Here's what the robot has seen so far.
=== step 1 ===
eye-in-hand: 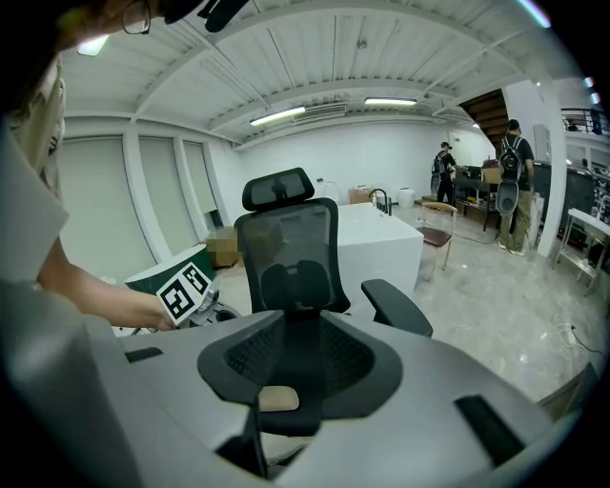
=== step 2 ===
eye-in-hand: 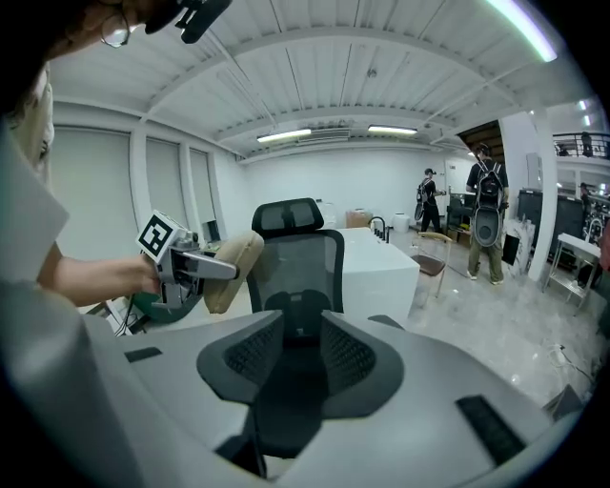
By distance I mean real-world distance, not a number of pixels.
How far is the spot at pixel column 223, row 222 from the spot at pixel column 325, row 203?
Looks like 2.90 m.
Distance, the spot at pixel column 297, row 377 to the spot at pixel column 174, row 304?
Close to 0.58 m.
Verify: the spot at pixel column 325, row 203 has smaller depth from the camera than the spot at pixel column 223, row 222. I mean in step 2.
No
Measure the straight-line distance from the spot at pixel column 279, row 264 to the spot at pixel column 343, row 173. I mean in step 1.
The distance is about 4.08 m.
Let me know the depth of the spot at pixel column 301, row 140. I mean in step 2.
The camera is 3.25 m from the spot at pixel column 301, row 140.
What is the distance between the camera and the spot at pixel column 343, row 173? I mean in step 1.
It's roughly 3.92 m from the lens.
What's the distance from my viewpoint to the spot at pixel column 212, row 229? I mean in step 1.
Roughly 3.23 m.
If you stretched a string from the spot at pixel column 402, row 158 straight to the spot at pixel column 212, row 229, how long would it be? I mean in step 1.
Close to 5.66 m.
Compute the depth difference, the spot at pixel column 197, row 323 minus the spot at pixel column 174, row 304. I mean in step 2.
Looks like 1.11 m.
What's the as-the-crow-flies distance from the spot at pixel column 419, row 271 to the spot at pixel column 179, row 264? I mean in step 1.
Close to 2.72 m.
